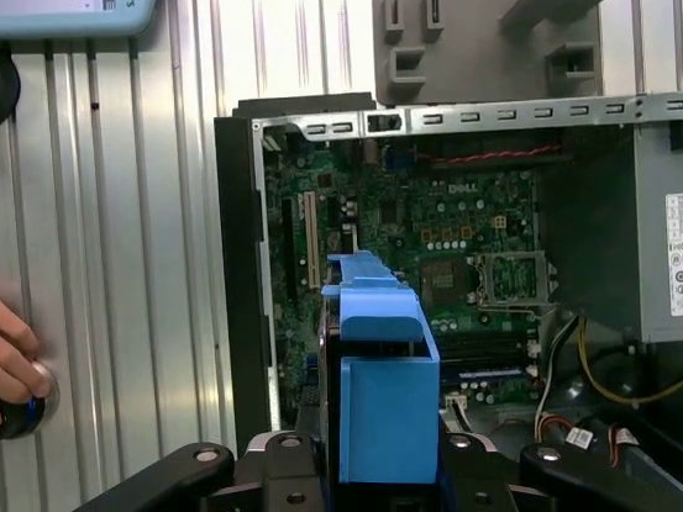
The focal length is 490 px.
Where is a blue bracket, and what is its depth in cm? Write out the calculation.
Location: (388, 391)
Opposite edges: (340, 372), (438, 363)
Size in the image = sqrt((438 - 340)^2 + (372 - 363)^2) = 98 px
True size: about 2.1 cm
Distance = focal length * true size / size in the image = 490 * 2.1 / 98 = 10.5 cm
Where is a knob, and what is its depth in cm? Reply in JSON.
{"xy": [22, 418], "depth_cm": 43.3}
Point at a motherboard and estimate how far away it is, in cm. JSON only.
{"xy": [451, 225], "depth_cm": 44.7}
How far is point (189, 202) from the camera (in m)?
0.47
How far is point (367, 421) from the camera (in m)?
0.10
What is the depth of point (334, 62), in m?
0.46
